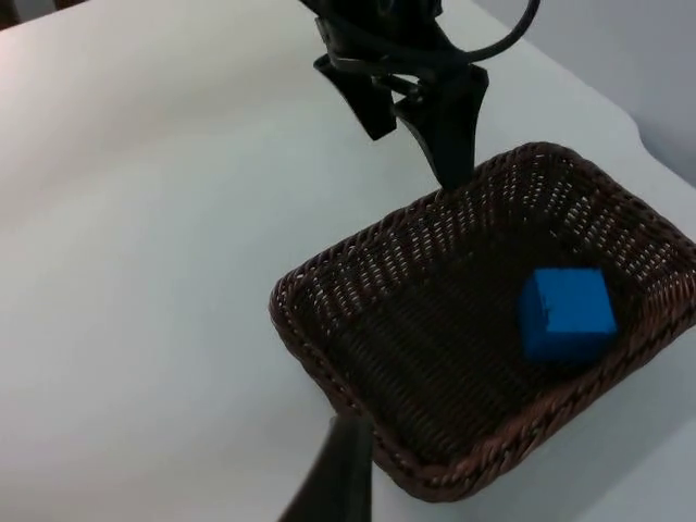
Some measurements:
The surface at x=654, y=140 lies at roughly 67.4 centimeters from the camera.
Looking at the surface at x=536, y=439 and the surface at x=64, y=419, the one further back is the surface at x=64, y=419.
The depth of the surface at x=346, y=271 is 48.8 centimeters.
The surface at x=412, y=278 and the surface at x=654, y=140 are 32.5 centimeters apart.
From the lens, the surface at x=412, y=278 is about 53.2 centimeters away.
